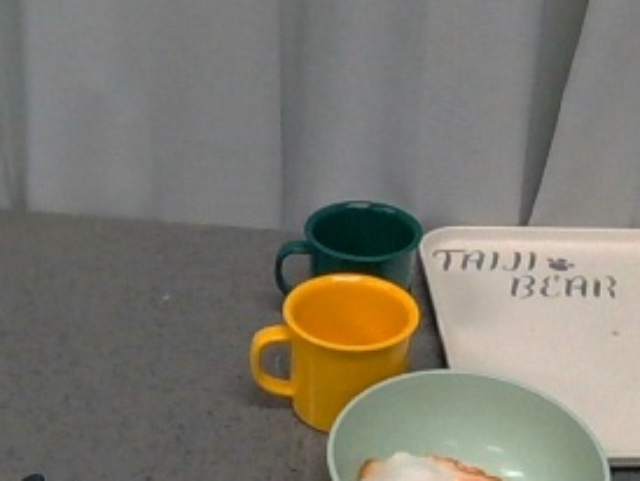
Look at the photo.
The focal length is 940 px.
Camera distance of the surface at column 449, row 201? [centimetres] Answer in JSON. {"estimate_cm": 75.2}
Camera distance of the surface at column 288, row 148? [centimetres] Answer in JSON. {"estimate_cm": 74.7}
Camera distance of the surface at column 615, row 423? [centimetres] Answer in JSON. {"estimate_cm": 55.8}
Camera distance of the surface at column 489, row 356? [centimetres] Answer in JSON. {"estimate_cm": 61.6}
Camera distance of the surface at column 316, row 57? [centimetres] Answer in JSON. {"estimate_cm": 71.1}
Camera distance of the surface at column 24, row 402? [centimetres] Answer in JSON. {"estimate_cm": 56.6}
